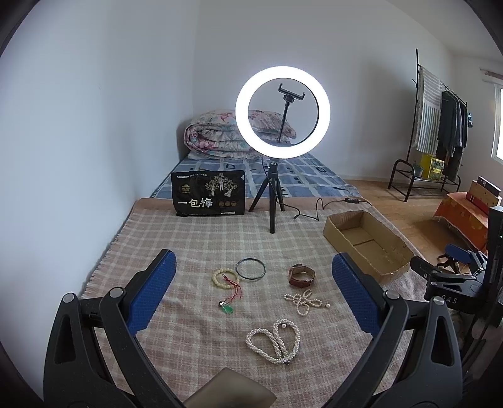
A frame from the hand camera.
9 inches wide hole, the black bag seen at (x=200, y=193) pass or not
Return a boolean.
true
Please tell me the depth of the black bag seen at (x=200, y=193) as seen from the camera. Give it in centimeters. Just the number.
59.4
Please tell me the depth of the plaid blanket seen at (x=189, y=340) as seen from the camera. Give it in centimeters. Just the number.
25.6
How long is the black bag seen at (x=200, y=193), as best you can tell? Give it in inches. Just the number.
9.2
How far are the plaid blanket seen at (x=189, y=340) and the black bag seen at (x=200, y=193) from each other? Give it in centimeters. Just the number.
43.2
